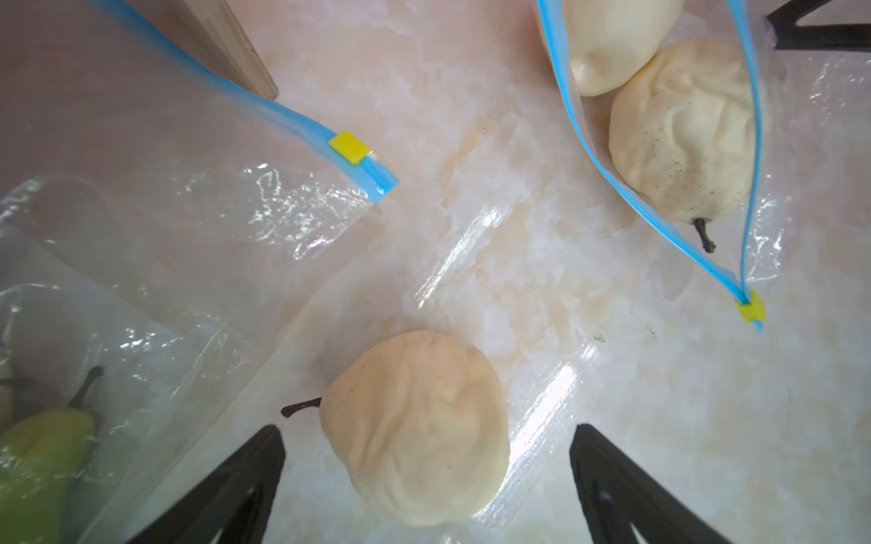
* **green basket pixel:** Can't see any green basket.
